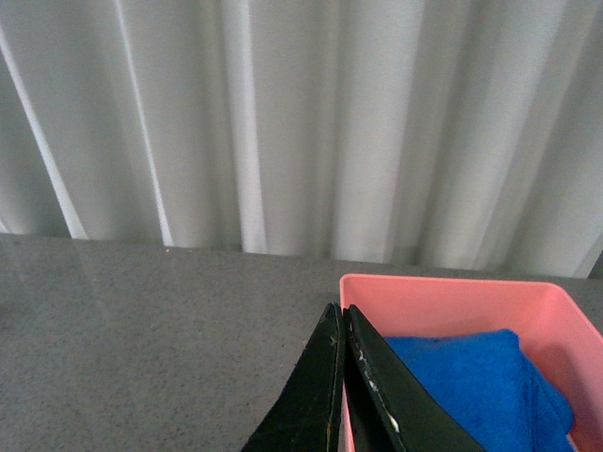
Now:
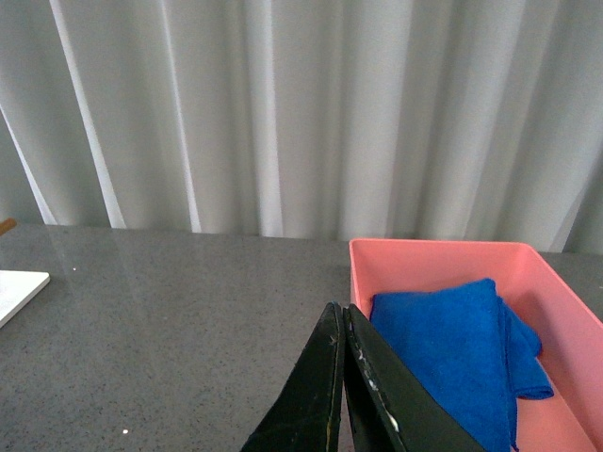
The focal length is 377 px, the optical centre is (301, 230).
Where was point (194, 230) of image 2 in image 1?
[165, 242]
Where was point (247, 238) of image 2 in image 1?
[225, 254]
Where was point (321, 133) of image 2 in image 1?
[311, 137]
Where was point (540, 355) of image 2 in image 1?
[571, 431]
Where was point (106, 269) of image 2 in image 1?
[57, 294]
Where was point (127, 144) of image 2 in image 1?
[83, 145]
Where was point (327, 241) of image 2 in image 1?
[317, 259]
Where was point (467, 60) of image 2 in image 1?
[491, 54]
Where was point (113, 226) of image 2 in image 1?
[73, 236]
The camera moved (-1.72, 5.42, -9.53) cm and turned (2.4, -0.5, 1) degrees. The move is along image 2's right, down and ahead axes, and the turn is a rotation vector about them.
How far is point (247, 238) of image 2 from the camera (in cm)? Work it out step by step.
Match in image 1: (225, 254)
Lens distortion: small
Corrected for the turn = (225, 254) rotated by (-2.4, 0.5, -1) degrees = (229, 271)
Disparity in y = 271 - 238 = 33 px
Pixels from centre = 271 - 230 = 41 px
Depth = (focal length · move down - pixels from centre · move ahead) / disparity = (377 · 5.42 - 41 · (-9.53)) / 33 = (2043.34 - (-390.73)) / 33 = 2434.07 / 33 = 73.8 cm
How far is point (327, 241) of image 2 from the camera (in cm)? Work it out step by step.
Match in image 1: (317, 259)
Lens distortion: small
Corrected for the turn = (317, 259) rotated by (-2.4, 0.5, -1) degrees = (321, 275)
Disparity in y = 275 - 241 = 34 px
Pixels from centre = 275 - 230 = 45 px
Depth = (focal length · move down - pixels from centre · move ahead) / disparity = (377 · 5.42 - 45 · (-9.53)) / 34 = (2043.34 - (-428.85)) / 34 = 2472.19 / 34 = 72.7 cm
